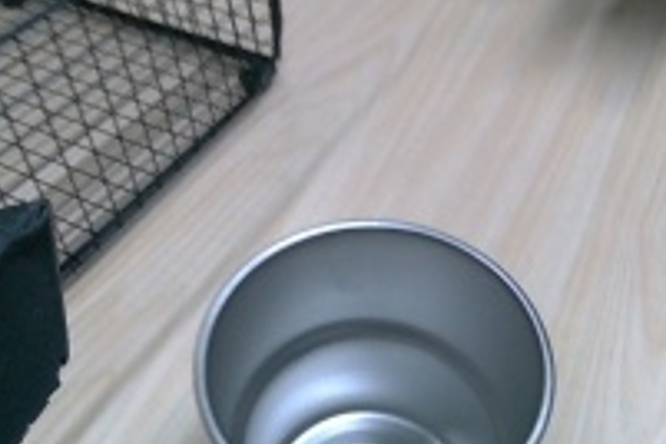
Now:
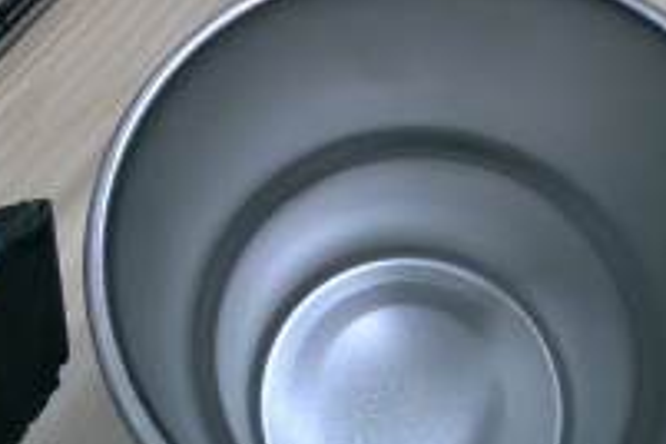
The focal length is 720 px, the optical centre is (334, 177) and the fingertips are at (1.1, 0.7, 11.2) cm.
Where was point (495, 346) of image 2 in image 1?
out of view
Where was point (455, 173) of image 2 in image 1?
[393, 350]
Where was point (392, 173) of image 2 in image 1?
[355, 350]
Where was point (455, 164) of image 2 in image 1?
[392, 343]
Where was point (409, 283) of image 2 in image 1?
[369, 430]
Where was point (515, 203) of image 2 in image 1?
[427, 363]
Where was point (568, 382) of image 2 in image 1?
out of view
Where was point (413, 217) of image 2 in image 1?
[369, 381]
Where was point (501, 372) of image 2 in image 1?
out of view
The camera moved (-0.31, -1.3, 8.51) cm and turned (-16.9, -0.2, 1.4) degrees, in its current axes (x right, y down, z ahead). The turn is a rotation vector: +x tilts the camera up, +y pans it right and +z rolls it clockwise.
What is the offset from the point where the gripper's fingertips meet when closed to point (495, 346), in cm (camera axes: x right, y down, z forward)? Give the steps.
Match in image 1: out of view, so can't triangulate
Depth ≈ 12.6 cm
Right of the camera = (x - centre x) × depth / focal length = (495 - 334) × 12.6 / 720 = 2.8 cm
Down from the camera = (y - centre y) × depth / focal length = (346 - 177) × 12.6 / 720 = 3.0 cm
From the fingertips = (right, down, depth) - fingertips = (2.8, 3.0, 12.6) - (1.1, 0.7, 11.2) = (1.7, 2.3, 1.4) cm
Would the fingertips close on that exact spot? no
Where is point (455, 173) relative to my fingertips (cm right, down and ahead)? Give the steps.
Match in image 1: (393, 350)
Lens distortion: small
Corrected for the turn = (393, 350) rotated by (16.9, 0.2, -1.4) degrees = (396, 133)
Parallax in x = 396 - 455 = -59 px
Pixels from centre = 396 - 334 = 62 px
Depth = (focal length × move right - pixels from centre × move ahead) / parallax = (720 × (-0.31) - 62 × 8.51) / (-59) = (-223.2 - 527.62) / (-59) = -750.82 / (-59) = 12.7 cm
Right of the camera = (x - centre x) × depth / focal length = (455 - 334) × 12.7 / 720 = 2.1 cm
Down from the camera = (y - centre y) × depth / focal length = (173 - 177) × 12.7 / 720 = -0.1 cm
From the fingertips = (right, down, depth) - fingertips = (2.1, -0.1, 12.7) - (1.1, 0.7, 11.2) = (1.0, -0.8, 1.5) cm
Would the fingertips close on that exact spot? no
